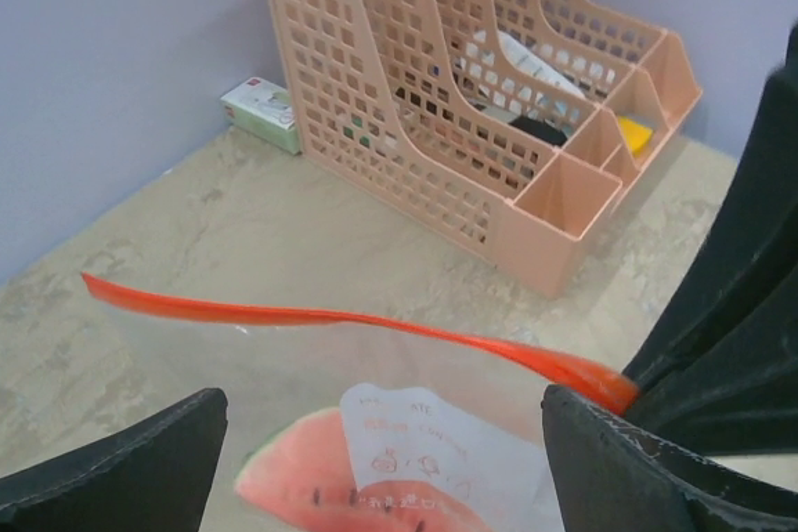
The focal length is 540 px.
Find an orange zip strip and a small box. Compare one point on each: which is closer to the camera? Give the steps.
Orange zip strip: at (603, 386), depth ≈ 15.0 cm
Small box: at (259, 109), depth ≈ 58.9 cm
Comparison: 15.0 < 58.9
Closer to the camera: orange zip strip
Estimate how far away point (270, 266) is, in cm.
52.0
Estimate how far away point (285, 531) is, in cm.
39.0
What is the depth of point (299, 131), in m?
0.571
